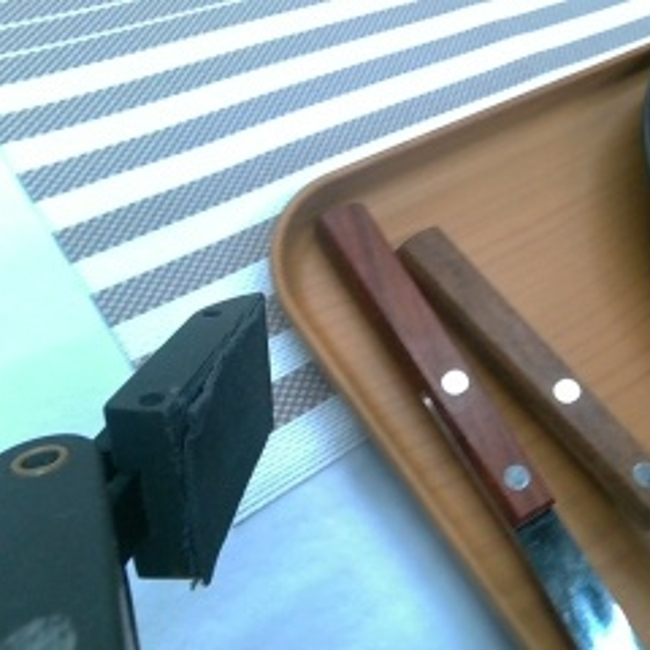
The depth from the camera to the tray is 8.0 inches.
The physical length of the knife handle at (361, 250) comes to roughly 3.8 inches.
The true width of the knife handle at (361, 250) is 0.6 inches.
